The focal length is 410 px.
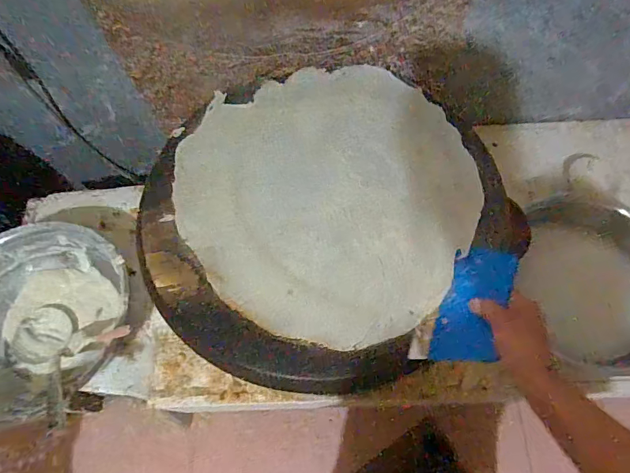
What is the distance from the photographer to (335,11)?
73.6cm

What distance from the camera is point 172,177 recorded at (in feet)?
2.07

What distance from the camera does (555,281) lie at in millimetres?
827

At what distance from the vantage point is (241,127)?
671mm

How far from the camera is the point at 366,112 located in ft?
2.21

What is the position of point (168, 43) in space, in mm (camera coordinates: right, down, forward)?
(-286, -378, 805)

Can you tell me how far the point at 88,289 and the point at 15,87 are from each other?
0.47 m

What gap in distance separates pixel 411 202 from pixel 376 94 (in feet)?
0.71

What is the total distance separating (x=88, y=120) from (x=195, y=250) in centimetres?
69.1

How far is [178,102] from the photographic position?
93.0cm

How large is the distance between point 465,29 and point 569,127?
0.42 metres

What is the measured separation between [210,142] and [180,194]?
0.341ft

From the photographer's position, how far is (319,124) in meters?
0.67

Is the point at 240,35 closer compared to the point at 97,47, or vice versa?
the point at 240,35

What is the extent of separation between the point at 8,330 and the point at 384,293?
2.601ft

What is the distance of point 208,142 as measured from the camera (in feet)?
2.17

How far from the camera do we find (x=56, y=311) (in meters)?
0.89

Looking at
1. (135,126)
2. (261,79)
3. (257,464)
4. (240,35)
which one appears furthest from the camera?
(257,464)

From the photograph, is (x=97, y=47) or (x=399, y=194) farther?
(x=97, y=47)

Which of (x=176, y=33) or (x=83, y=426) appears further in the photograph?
(x=83, y=426)

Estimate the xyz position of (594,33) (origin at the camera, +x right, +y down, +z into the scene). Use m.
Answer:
(0.561, -0.407, 0.787)

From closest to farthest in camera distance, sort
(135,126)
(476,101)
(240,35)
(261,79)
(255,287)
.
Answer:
(255,287), (261,79), (240,35), (476,101), (135,126)

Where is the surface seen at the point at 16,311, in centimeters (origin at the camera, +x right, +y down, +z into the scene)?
(-63.6, 16.0, 90.1)
